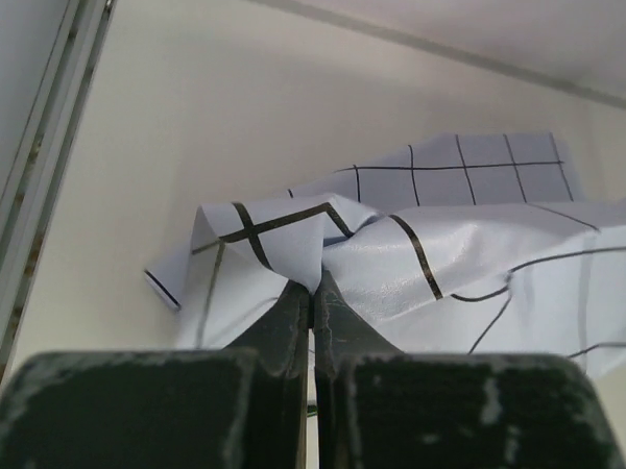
The spot at x=591, y=58 vs the spot at x=329, y=128, which is nearer the lens? The spot at x=329, y=128.
Estimate the distance between the camera and the spot at x=27, y=66. 42.7cm.
Is the spot at x=345, y=337 less than 10cm away from where the picture was taken? (Y/N) Y.
Looking at this photo, is the spot at x=28, y=56 or the spot at x=609, y=95 farther from where the picture was taken? The spot at x=609, y=95.
From the camera, how far is the spot at x=72, y=165? 40.3cm.
